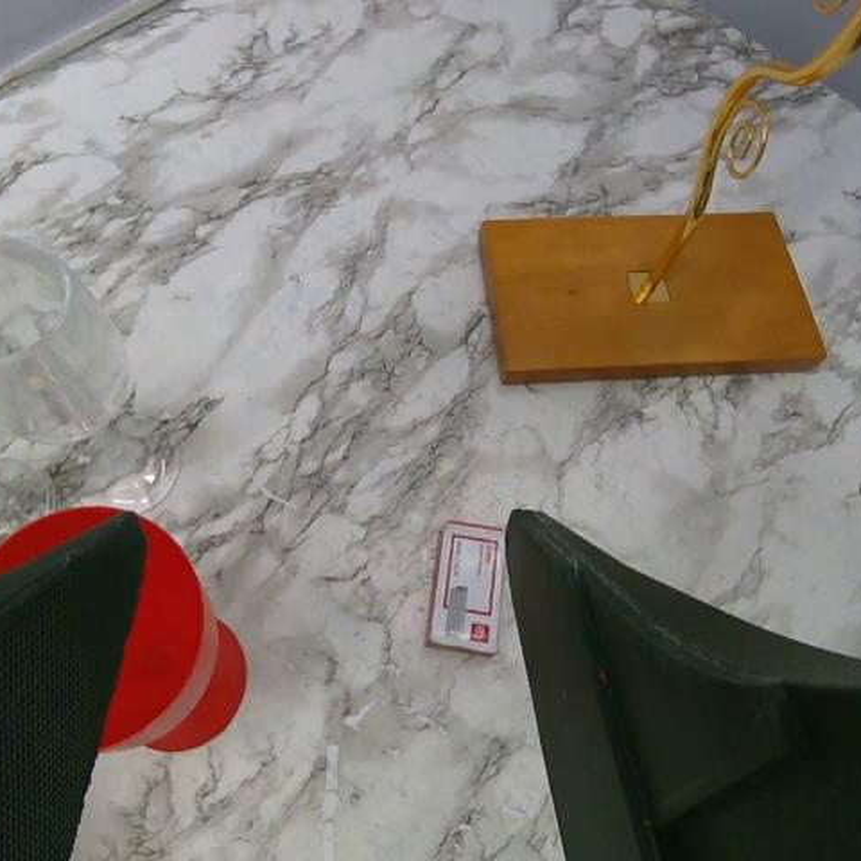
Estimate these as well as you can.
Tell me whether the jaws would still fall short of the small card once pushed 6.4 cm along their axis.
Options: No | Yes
Yes
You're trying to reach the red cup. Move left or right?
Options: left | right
left
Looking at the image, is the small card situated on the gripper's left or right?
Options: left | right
right
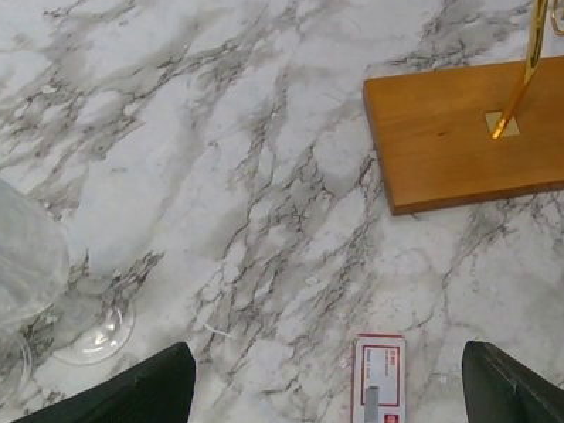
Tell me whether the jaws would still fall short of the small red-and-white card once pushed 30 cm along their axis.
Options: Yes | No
No
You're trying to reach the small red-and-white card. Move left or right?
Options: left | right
right
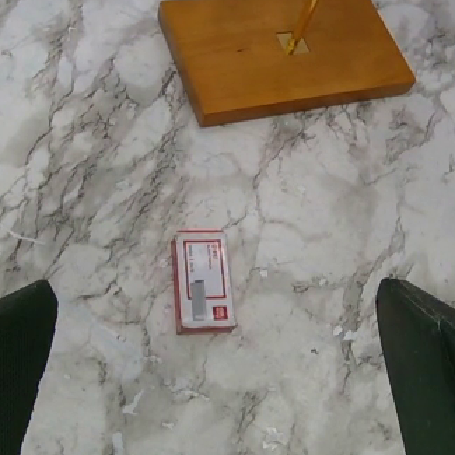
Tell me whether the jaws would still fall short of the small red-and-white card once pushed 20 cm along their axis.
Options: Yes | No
No
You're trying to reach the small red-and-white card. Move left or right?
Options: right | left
left
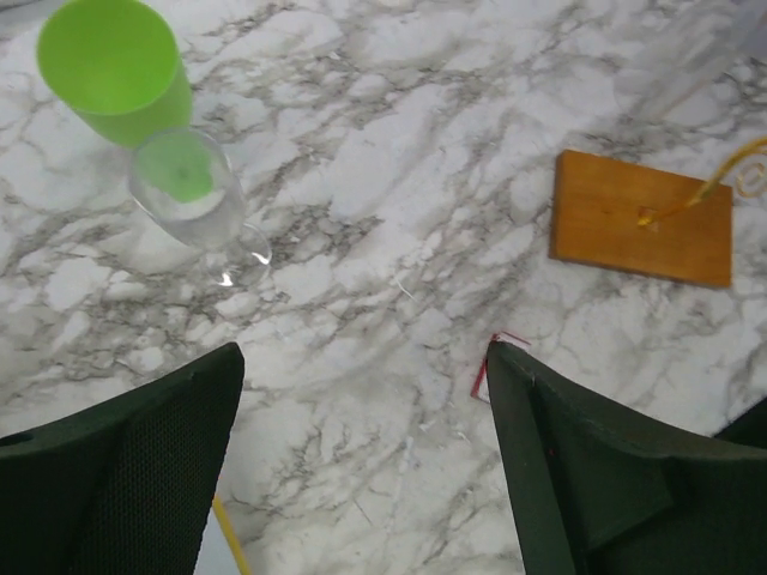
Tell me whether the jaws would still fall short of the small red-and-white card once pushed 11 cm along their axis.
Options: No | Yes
Yes
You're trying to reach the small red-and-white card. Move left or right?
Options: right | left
right
